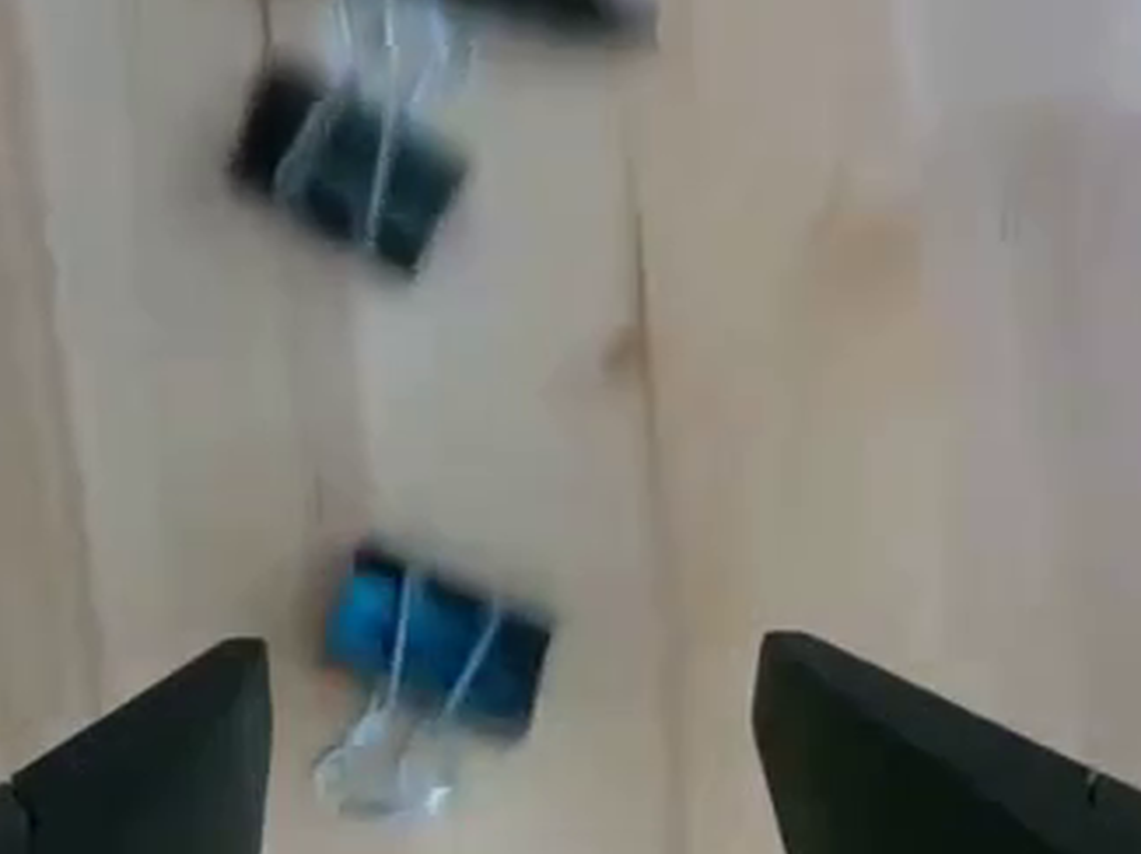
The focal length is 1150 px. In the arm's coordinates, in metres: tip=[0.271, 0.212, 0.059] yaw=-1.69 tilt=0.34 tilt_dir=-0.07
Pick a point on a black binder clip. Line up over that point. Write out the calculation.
Black binder clip: at (442, 645)
Going straight down, the gripper lands at: (511, 627)
Offset right in the image: about -0.010 m
Offset up in the image: about -0.002 m
Image right, in the arm's axes = (cos(yaw), sin(yaw)) = (cos(-1.69), sin(-1.69)) = (-0.119, -0.993)
Image up, in the arm's axes = (-sin(yaw), cos(yaw)) = (0.993, -0.119)
Move = offset right * image right + offset up * image up = -0.010 * (-0.119, -0.993) + (-0.002) * (0.993, -0.119) = (-0.001, 0.010) m
New position = tip + move = (0.271, 0.212) + (-0.001, 0.010) = (0.270, 0.222) m
Distance to move = sqrt((-0.001)^2 + 0.010^2) = 0.010 m
Lined up before the move (within 0.02 m)? 0.010 < 0.02, so yes
